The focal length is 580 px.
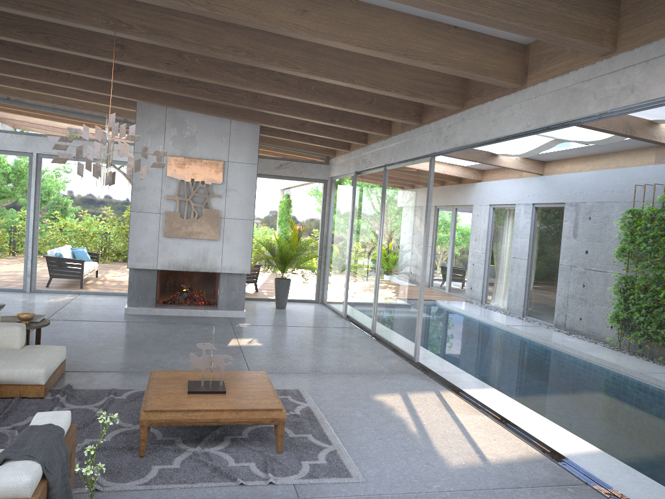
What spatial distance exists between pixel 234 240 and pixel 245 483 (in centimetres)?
648

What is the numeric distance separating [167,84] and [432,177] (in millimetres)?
3803

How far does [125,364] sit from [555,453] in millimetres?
4571

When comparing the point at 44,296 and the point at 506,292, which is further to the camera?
the point at 506,292

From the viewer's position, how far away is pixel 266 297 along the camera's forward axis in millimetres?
12330

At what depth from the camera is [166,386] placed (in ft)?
15.3

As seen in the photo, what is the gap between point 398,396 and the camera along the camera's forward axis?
239 inches

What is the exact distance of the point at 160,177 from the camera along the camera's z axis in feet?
31.5

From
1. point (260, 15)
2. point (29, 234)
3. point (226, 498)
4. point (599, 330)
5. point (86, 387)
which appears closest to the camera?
point (226, 498)

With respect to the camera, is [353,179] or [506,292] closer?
[353,179]

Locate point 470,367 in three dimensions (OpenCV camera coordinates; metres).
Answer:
(1.89, 1.61, 7.88)

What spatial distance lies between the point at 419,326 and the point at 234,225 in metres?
3.95

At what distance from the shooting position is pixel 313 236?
12490mm

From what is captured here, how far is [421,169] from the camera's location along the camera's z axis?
7.85m

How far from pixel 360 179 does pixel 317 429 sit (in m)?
6.43

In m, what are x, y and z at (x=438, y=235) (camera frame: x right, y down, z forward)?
(3.15, -0.41, 17.10)

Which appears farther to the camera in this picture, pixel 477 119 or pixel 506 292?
pixel 506 292

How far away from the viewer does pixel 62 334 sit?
25.6 feet

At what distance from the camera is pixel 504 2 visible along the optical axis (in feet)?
12.7

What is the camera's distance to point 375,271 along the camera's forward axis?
9.51m

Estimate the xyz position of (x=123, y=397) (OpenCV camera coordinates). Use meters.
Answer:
(-1.95, 1.38, 5.37)

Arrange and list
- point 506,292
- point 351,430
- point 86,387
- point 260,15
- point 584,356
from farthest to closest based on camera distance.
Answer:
point 506,292
point 584,356
point 86,387
point 351,430
point 260,15

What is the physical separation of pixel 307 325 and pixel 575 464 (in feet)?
18.8
